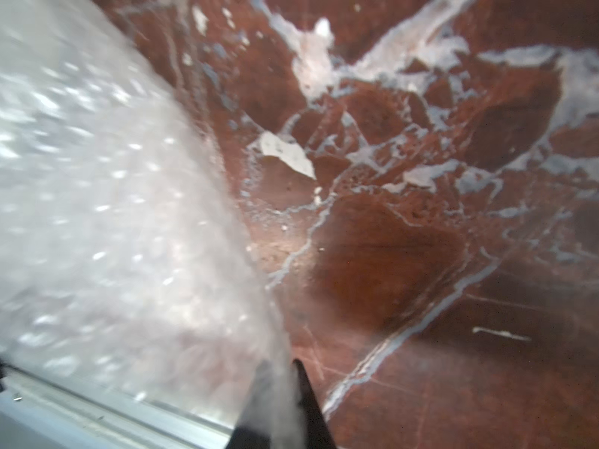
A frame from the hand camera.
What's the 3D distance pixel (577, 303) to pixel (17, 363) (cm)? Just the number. 44.3
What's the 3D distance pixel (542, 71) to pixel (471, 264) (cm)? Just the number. 5.9
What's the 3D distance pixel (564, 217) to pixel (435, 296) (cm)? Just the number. 4.6
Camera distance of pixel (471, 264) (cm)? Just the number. 10.0
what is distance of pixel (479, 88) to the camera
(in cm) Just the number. 8.5
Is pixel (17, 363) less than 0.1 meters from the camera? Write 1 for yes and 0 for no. 0
